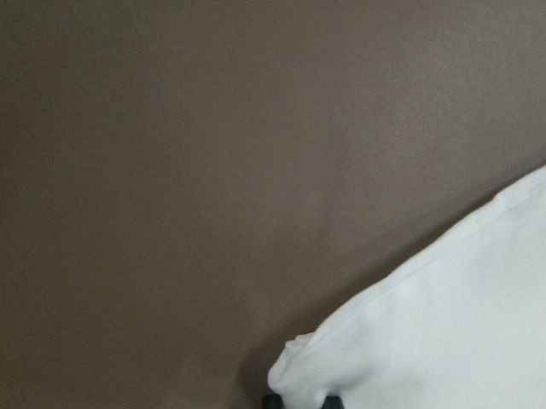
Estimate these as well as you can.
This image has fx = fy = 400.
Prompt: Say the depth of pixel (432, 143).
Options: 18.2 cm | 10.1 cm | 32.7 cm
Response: 18.2 cm

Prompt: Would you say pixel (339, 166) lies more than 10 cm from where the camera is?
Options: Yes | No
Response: Yes

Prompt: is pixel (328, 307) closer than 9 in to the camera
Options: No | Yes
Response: Yes

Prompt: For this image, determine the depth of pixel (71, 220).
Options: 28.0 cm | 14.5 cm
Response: 14.5 cm

